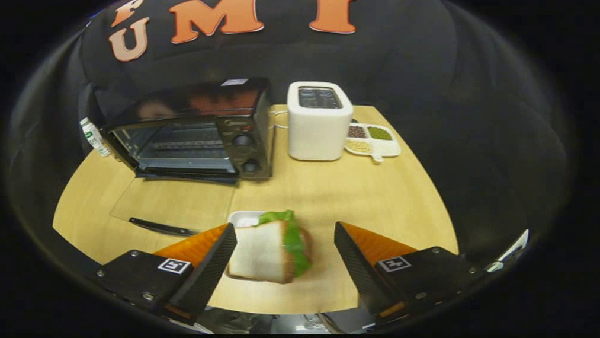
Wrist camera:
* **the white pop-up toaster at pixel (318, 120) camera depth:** 34.9 centimetres
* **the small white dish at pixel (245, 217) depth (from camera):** 30.6 centimetres
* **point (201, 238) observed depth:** 11.4 centimetres
